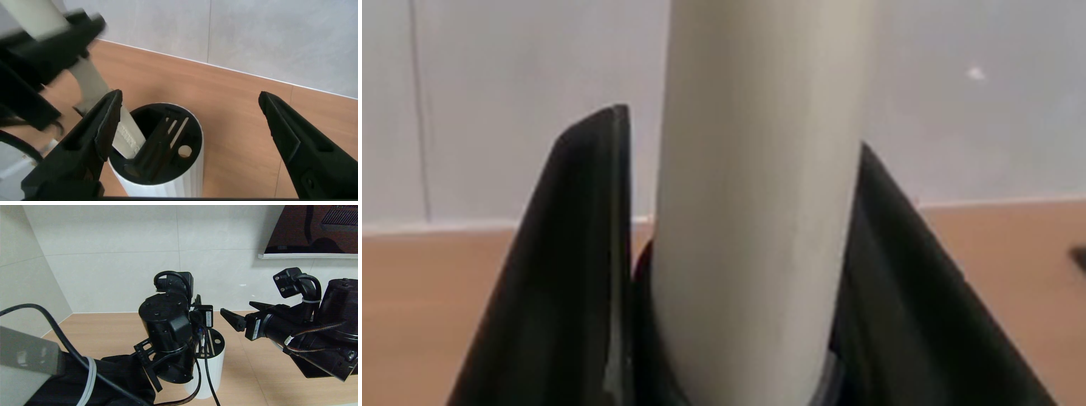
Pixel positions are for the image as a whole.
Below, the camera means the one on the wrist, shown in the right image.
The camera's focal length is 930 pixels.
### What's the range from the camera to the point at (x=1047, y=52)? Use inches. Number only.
32.5

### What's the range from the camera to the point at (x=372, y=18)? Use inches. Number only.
24.8

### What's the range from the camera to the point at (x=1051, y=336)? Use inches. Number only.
28.3

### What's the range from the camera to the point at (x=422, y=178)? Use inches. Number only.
28.4

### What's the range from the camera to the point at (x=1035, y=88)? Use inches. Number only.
33.4

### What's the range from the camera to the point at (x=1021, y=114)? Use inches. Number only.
33.9

